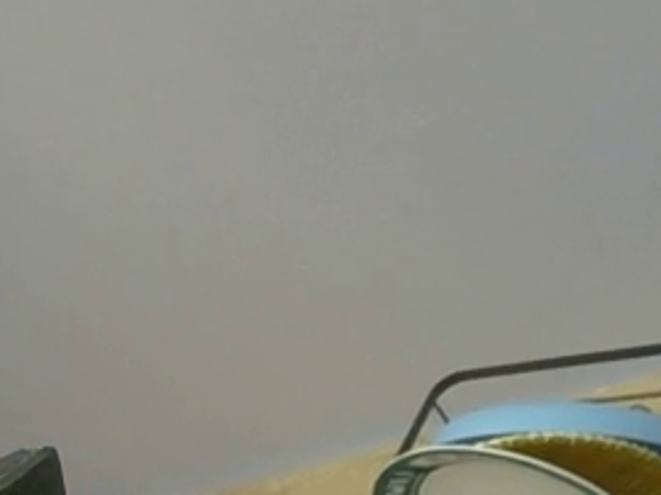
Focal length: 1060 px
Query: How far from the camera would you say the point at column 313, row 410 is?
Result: Close to 105.0 centimeters.
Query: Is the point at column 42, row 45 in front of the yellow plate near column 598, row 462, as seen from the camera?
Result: No
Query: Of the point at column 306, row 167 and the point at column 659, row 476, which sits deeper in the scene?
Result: That would be the point at column 306, row 167.
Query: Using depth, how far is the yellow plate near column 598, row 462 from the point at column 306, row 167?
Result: roughly 38.4 centimeters
